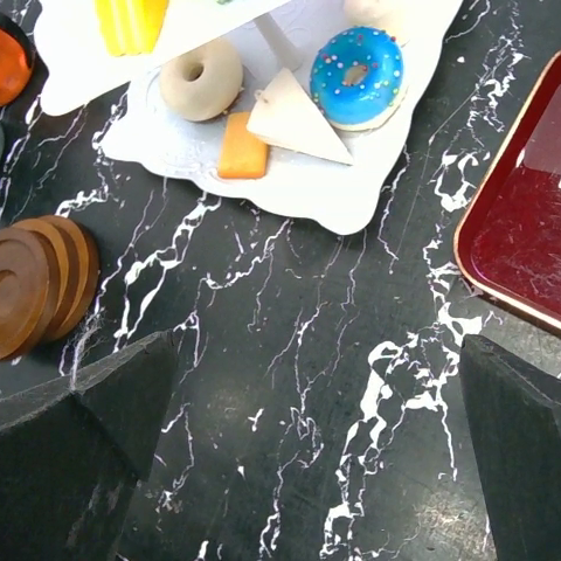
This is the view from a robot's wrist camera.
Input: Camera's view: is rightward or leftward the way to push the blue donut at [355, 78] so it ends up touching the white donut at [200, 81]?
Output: Leftward
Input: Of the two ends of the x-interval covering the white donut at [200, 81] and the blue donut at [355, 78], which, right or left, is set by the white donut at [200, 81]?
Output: Left
